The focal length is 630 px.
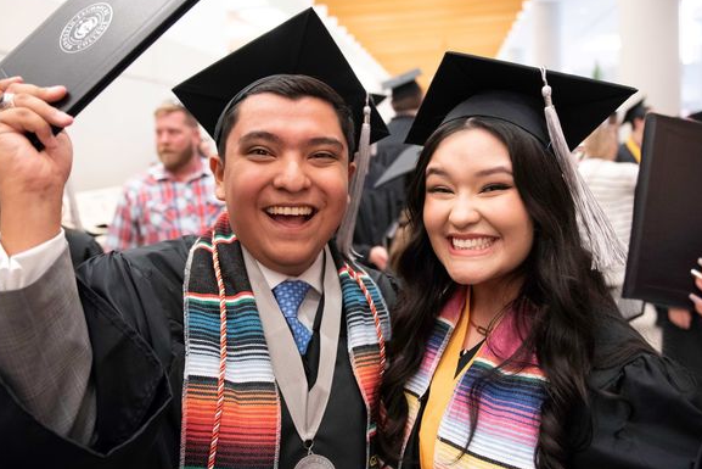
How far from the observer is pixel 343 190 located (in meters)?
1.59

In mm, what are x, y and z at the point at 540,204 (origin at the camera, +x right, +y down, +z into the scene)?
(466, -75, 1574)

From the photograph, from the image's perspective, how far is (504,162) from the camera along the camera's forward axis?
1.56 m

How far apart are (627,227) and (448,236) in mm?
2484

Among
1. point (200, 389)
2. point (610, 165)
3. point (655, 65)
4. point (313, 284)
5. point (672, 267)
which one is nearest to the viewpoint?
point (672, 267)

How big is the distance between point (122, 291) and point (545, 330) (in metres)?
1.02

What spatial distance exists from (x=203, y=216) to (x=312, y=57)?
2842 mm

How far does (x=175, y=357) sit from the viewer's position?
1.46 metres

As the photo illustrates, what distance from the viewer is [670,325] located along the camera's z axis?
3381 mm

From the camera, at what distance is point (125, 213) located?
4.30 m

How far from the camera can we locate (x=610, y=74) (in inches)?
1002

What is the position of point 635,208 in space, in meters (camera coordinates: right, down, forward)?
(0.54, -0.05, 1.22)

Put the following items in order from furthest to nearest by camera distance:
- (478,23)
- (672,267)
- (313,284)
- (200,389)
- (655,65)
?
(478,23) > (655,65) > (313,284) > (200,389) > (672,267)

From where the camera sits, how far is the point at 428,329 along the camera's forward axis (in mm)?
1752

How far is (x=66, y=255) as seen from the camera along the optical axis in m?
1.18

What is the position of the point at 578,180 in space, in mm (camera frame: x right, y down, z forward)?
(579, -137, 1635)

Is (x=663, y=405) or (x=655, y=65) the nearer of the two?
(x=663, y=405)

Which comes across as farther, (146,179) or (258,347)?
(146,179)

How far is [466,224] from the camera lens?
1.52 metres

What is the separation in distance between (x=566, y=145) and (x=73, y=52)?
3.87 feet

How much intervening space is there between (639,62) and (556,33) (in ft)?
19.8

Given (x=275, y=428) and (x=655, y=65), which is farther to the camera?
(x=655, y=65)

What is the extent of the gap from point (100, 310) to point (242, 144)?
0.54 metres
